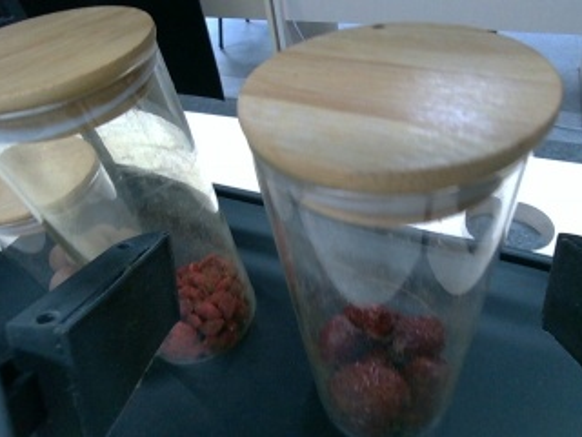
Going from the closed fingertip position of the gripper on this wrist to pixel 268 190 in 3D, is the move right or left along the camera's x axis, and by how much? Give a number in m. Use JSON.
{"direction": "left", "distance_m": 0.022}

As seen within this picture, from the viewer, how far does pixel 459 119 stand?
0.07m

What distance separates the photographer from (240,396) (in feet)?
0.65

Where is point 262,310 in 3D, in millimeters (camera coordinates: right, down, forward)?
(-16, 54, 233)

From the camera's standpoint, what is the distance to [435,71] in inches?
3.31

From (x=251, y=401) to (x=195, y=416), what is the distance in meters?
0.03

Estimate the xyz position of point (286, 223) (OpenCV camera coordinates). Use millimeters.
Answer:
(-1, 1, 88)

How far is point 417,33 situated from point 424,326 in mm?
76

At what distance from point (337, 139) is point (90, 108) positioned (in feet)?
0.26

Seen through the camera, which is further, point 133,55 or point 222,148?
point 222,148

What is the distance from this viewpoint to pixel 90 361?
0.07m

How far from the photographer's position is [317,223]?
0.08m

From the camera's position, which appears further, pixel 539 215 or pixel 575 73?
pixel 575 73

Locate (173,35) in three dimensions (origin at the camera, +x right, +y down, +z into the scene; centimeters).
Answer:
(-39.6, -62.2, 137.3)

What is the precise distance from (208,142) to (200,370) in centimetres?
23.8

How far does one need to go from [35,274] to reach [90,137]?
141mm

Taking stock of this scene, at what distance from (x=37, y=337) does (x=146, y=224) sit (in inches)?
3.63

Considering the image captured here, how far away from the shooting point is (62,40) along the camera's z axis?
131mm

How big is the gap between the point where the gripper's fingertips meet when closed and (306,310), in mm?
23

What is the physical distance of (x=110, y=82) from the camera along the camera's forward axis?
116 mm

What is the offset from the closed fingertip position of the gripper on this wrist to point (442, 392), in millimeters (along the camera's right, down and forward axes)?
(39, 56, 31)

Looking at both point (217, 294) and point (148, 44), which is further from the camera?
point (217, 294)

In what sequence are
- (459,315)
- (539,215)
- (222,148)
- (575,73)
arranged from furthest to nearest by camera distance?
(575,73) > (222,148) > (539,215) > (459,315)

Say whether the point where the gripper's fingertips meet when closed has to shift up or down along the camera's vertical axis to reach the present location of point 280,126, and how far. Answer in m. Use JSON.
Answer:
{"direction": "up", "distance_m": 0.027}

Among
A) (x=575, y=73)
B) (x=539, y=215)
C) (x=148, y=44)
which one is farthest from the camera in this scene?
(x=575, y=73)

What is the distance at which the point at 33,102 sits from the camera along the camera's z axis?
109 mm

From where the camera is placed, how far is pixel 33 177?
5.02 inches
